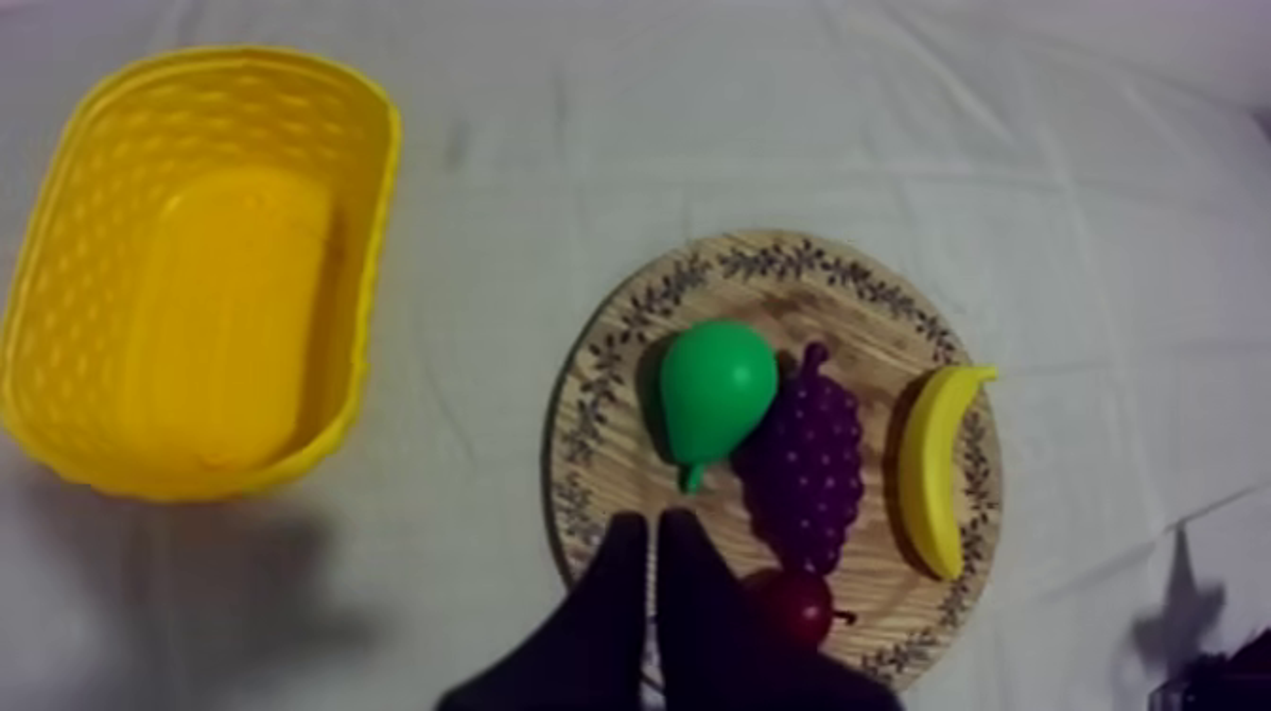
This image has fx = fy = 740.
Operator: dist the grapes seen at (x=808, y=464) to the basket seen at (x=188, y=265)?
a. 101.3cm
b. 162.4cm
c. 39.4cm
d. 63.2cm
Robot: c
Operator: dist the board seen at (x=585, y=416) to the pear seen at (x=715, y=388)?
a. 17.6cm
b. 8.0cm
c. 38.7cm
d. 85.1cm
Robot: b
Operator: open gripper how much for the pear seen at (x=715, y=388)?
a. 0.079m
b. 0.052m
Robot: a
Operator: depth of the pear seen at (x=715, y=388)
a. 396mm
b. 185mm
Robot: a
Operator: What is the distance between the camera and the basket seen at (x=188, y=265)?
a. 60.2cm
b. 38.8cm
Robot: b
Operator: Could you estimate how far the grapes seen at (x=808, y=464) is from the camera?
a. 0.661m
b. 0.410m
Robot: b
